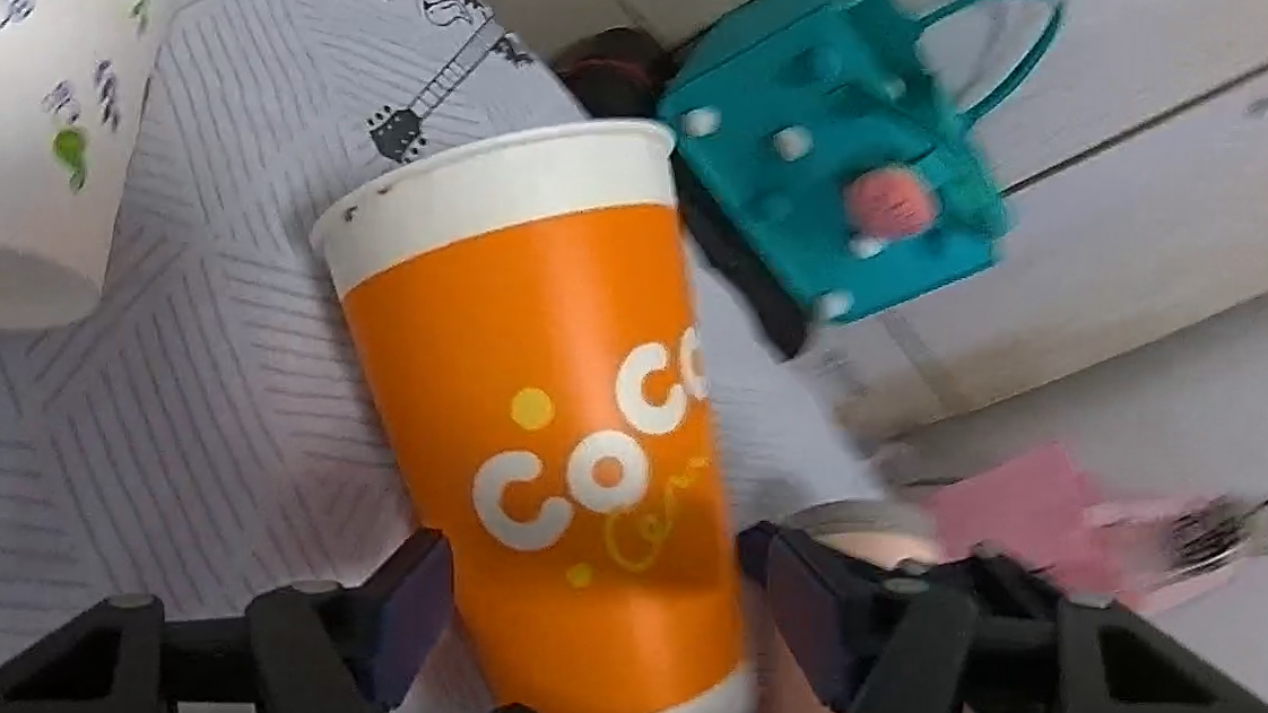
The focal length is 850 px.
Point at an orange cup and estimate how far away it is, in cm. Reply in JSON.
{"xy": [510, 277], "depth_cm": 15.5}
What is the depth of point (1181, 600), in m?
0.754
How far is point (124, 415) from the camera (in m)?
0.152
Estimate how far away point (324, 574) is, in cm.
17.5
